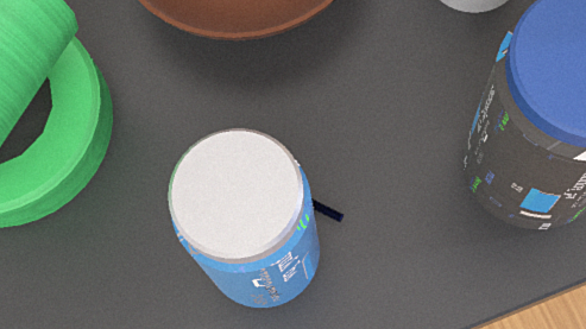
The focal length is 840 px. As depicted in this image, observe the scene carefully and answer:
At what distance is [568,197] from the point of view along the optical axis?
1.370ft

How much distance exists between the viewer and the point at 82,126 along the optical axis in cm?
48.5

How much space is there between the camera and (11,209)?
476 millimetres

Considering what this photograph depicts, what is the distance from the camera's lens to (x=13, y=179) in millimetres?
478

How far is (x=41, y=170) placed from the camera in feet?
1.569

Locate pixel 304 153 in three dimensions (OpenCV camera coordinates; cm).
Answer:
(0.7, -0.6, 50.8)

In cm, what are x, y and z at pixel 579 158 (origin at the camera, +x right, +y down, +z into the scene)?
(12.3, -0.3, 36.5)

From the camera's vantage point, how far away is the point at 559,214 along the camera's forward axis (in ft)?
1.467

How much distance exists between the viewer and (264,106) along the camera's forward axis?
0.519 m

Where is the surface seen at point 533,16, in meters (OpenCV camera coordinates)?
(0.104, -0.064, 0.367)

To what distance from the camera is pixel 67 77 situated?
0.496 m

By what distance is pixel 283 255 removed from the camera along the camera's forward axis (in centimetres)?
38.1
